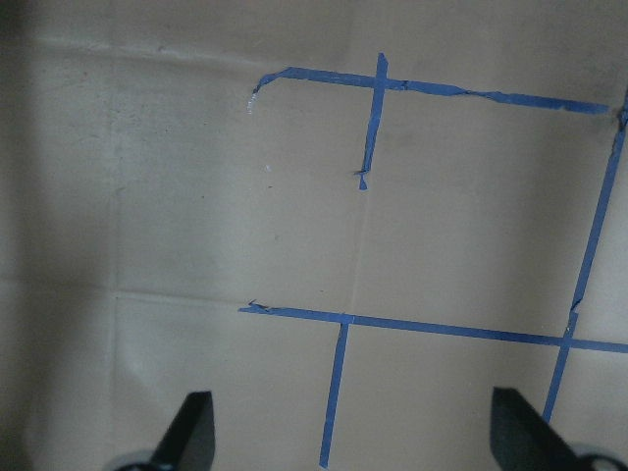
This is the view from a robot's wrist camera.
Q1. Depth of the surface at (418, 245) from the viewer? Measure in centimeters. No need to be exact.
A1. 47

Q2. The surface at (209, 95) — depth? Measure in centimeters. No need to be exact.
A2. 43

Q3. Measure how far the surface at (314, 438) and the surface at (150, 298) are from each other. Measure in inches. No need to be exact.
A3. 9

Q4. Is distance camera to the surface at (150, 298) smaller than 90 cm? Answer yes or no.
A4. Yes

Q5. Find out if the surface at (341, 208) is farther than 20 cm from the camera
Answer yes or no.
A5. Yes

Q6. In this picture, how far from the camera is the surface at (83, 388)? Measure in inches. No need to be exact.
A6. 20

